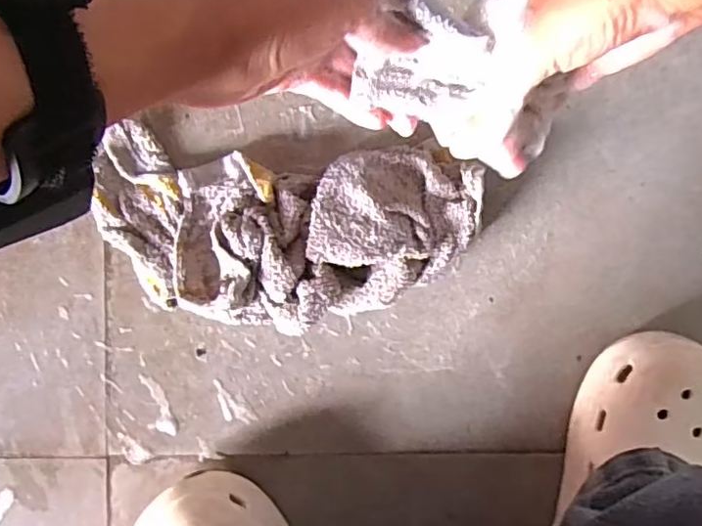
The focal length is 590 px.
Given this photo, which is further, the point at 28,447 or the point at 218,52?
the point at 28,447

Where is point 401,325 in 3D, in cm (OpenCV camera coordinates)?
(3.5, 4.4, 42.0)

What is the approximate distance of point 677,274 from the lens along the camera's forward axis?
0.432 m

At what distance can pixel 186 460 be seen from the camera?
0.415 meters

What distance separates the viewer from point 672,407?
379mm

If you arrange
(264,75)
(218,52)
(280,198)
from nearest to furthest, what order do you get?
(218,52)
(264,75)
(280,198)

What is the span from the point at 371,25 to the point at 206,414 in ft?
0.933

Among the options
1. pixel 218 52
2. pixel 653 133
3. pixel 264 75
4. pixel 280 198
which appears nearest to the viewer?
pixel 218 52

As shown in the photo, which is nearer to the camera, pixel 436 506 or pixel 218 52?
pixel 218 52

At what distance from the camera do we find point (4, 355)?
0.400 metres

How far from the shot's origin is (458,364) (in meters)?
0.423

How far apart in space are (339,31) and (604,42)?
0.111 meters

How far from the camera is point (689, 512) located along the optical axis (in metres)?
0.280

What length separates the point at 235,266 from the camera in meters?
0.375

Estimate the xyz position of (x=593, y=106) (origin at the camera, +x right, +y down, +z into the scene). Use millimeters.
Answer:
(168, -109, 417)

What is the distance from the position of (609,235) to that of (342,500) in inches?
10.53

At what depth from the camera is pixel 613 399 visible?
0.398 meters

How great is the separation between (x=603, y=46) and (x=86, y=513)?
42.6 cm

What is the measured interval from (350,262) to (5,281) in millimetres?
240

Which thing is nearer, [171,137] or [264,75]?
[264,75]

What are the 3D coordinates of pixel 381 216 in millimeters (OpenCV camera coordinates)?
(19, -29, 372)

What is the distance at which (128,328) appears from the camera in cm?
40.7

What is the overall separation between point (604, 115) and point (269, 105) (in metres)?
0.234
